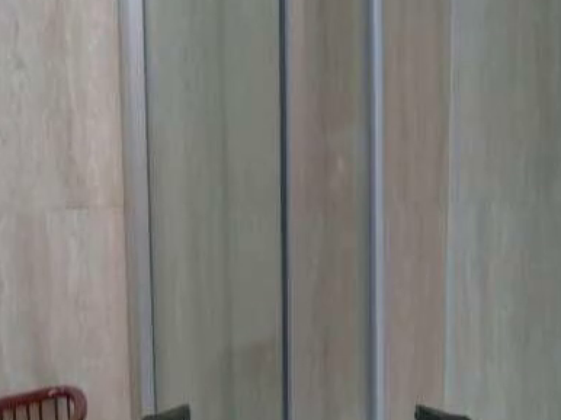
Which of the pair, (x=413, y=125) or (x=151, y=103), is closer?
(x=151, y=103)

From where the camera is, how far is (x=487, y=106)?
1.118m

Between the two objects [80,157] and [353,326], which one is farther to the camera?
[80,157]

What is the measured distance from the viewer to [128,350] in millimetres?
746

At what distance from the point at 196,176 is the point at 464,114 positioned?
0.795m

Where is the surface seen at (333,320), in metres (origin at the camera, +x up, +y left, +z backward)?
(-0.075, -0.049, -0.427)

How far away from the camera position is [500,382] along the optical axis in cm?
106.4

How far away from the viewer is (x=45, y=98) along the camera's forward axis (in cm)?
69.5

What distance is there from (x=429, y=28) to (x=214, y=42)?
2.517ft

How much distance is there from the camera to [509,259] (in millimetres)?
1063

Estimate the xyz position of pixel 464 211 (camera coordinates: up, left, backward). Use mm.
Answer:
(-4, -447, -1154)

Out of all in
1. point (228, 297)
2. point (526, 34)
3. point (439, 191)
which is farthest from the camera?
point (439, 191)

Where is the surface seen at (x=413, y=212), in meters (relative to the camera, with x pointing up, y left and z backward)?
(-0.006, -0.316, -1.126)

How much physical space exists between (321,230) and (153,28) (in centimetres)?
43.8

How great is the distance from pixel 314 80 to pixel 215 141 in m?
0.167

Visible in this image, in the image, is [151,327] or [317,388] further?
[151,327]

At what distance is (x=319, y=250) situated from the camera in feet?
1.427

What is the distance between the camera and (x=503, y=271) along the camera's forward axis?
1071 mm

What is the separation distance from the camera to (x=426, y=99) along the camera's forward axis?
3.844 ft

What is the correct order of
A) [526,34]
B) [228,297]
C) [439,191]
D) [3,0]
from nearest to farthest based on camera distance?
[228,297] < [3,0] < [526,34] < [439,191]

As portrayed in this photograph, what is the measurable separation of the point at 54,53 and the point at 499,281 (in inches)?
37.62

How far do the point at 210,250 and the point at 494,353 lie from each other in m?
0.790

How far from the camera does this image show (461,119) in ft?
3.837
